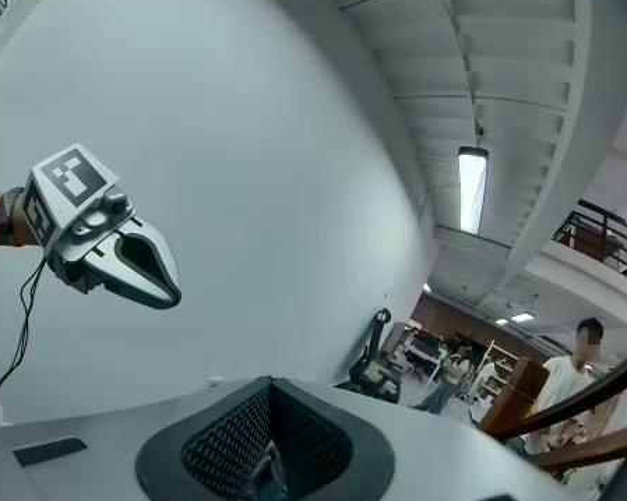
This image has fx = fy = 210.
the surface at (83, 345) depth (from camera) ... 41.6 cm
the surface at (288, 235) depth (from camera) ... 101.2 cm
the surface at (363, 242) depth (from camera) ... 155.4 cm
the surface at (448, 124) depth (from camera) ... 136.2 cm
